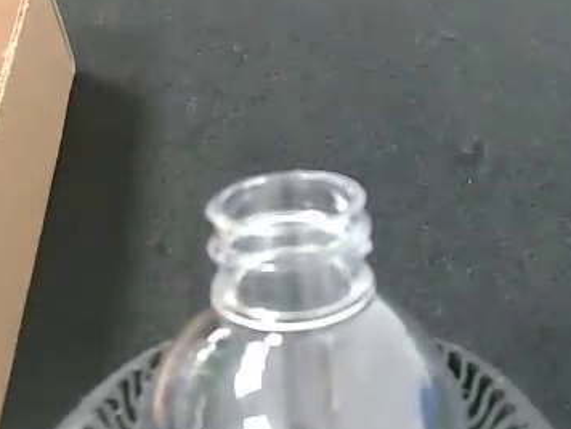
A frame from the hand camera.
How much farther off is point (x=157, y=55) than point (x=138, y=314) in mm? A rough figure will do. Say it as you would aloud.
Sixty-six millimetres
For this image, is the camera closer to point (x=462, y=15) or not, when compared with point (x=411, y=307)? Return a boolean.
False
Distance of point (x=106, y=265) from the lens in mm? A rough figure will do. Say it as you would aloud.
Two hundred twenty-five millimetres
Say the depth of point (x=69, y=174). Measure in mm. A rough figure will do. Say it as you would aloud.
Two hundred forty-seven millimetres
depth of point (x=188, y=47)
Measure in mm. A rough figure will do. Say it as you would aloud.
Two hundred seventy-nine millimetres
